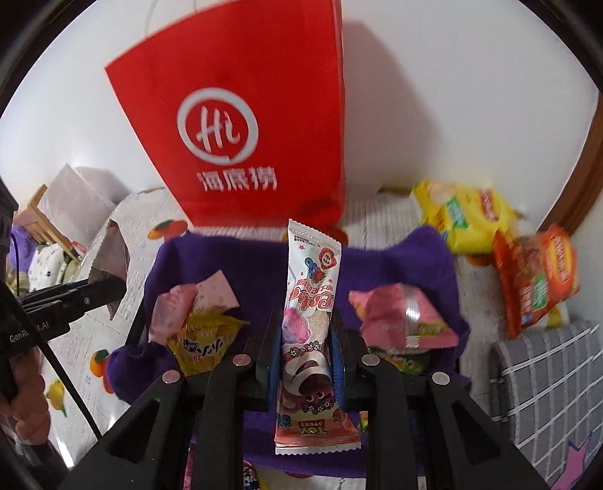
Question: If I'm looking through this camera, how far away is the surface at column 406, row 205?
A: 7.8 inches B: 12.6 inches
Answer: B

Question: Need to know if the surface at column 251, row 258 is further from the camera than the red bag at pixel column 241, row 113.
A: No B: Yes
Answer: B

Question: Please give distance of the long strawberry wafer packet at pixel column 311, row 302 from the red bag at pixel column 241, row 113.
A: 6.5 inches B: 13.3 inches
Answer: A

